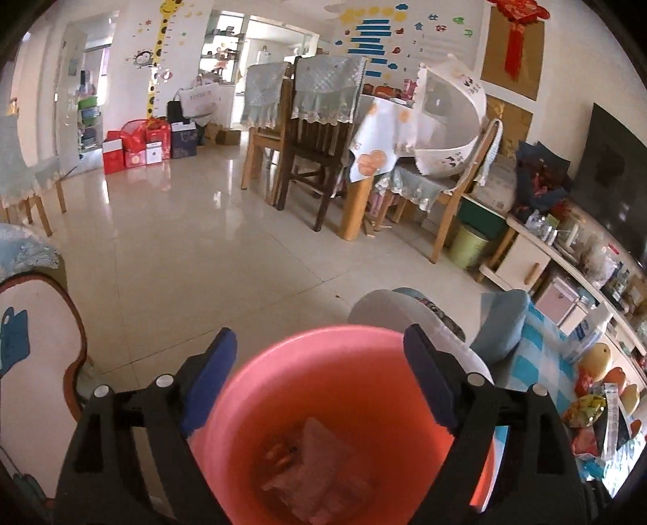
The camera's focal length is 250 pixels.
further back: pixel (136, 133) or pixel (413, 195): Pixel (136, 133).
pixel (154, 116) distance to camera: 192 cm.
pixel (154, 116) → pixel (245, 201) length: 183 cm.
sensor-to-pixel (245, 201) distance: 156 cm.
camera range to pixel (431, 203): 120 cm.
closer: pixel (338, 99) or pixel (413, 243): Pixel (338, 99).
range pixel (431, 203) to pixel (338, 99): 71 cm.
